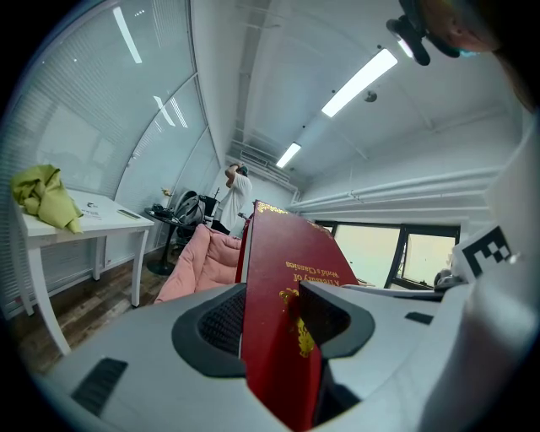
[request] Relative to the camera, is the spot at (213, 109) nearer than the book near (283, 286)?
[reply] No
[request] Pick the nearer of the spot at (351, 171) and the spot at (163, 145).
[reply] The spot at (163, 145)
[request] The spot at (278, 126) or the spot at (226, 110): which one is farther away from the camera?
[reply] The spot at (278, 126)
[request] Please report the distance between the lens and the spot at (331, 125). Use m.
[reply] 1.93m
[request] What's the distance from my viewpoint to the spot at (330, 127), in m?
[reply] 2.08m
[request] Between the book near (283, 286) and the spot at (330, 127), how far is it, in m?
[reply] 2.94m
